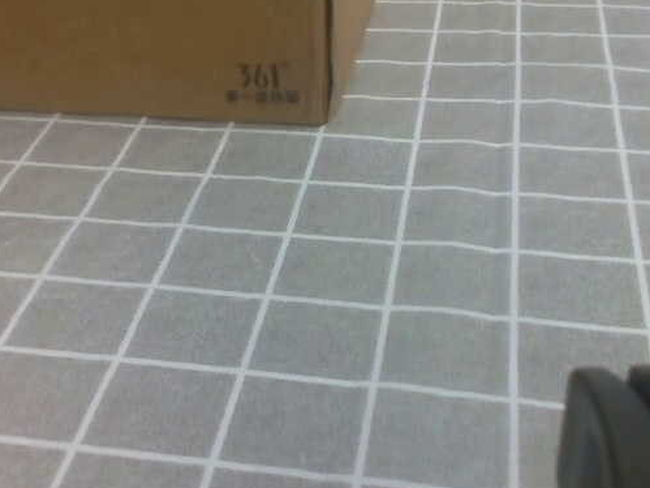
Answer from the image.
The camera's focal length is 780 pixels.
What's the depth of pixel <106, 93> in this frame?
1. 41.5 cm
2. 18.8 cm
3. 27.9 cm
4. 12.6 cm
1

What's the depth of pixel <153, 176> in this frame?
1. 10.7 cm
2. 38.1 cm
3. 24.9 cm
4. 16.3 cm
2

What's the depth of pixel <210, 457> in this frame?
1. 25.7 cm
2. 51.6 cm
1

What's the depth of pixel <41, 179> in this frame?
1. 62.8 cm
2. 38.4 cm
2

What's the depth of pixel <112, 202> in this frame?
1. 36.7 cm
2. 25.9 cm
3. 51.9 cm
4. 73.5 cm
1

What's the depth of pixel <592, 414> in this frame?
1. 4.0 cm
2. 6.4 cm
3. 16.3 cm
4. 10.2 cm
4

